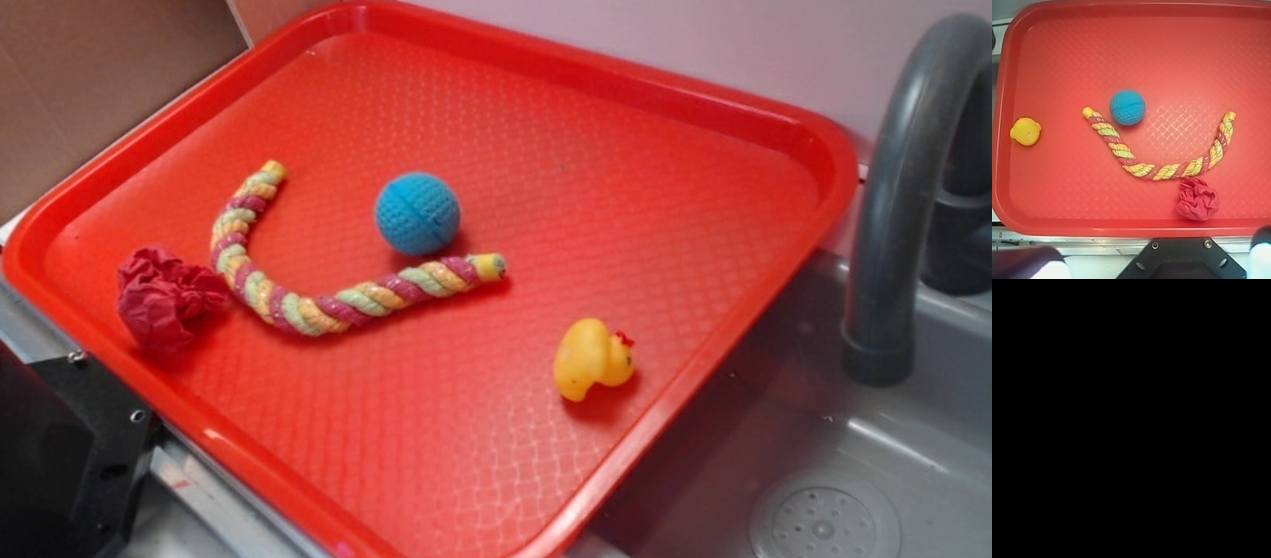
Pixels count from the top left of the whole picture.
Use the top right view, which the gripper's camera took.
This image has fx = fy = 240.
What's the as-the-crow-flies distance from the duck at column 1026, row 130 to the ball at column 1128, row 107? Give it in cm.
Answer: 12.5
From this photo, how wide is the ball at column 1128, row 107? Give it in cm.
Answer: 3.8
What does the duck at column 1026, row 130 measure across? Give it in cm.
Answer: 3.1
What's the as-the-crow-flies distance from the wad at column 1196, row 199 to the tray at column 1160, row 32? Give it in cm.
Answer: 21.9
